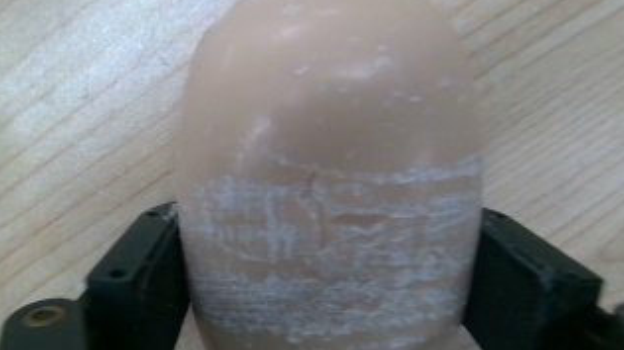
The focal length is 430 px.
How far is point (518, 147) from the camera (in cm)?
9.6
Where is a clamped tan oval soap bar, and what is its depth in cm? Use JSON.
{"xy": [329, 188], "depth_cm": 6.9}
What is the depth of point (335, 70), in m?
0.066
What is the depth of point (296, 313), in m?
0.076
